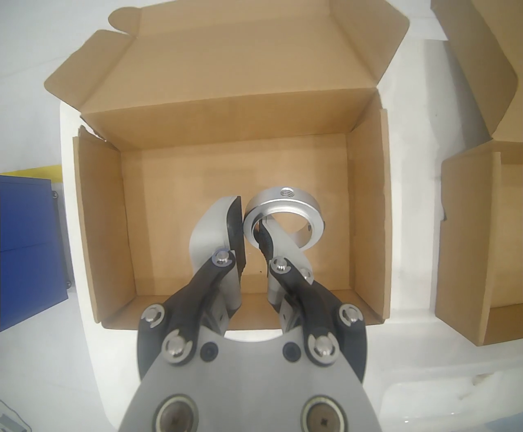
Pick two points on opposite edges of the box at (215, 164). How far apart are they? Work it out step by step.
True size ≈ 31.7 cm
Edge pixels: (75, 164), (388, 164)
Apparent size = 388 - 75 = 313 px
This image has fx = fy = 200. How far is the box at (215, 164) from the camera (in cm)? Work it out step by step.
Distance = focal length · true size / apparent size = 200 · 31.7 / 313 = 20.3 cm
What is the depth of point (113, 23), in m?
0.276
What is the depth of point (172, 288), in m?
0.268
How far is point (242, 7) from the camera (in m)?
0.279
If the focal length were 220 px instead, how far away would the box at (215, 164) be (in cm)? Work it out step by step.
Distance = focal length · true size / apparent size = 220 · 31.7 / 313 = 22.3 cm
